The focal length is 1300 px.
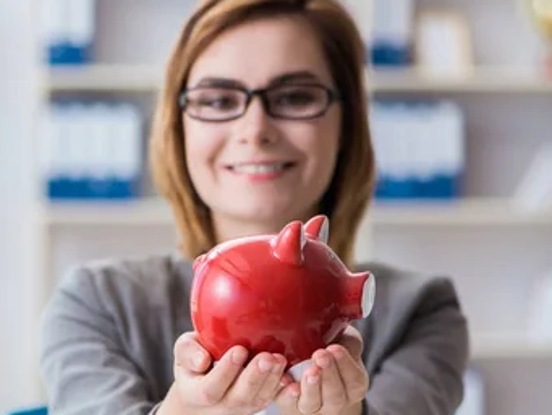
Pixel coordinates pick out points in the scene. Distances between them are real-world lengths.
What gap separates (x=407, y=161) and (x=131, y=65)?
99cm

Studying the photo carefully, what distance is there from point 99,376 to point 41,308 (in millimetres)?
2757

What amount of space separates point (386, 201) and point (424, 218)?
0.44ft

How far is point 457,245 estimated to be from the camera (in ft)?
14.7

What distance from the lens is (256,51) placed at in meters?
1.54

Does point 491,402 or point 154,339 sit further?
point 491,402

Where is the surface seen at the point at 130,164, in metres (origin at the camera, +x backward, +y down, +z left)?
(-4.11, -0.14, 0.46)

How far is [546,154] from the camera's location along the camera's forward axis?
4398 mm

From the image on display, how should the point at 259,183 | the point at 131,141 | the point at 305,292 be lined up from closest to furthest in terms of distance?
1. the point at 305,292
2. the point at 259,183
3. the point at 131,141

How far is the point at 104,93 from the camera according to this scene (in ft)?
14.2

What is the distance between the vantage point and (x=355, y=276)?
3.46 ft

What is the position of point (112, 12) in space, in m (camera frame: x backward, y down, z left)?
(-4.40, -0.66, 0.55)

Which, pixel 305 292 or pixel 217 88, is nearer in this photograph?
pixel 305 292

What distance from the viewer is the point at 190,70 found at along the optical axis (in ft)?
5.16

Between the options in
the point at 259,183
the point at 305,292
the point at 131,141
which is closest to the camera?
the point at 305,292

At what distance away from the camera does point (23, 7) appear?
4.34 meters

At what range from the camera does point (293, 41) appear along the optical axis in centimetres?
156

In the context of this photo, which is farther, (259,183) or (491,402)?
(491,402)

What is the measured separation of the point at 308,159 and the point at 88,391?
14.5 inches

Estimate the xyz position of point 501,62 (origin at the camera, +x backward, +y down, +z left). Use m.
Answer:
(-4.54, -0.50, -0.77)

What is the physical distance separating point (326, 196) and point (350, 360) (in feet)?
2.02

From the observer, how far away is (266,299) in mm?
1011

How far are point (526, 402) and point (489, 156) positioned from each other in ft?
2.78
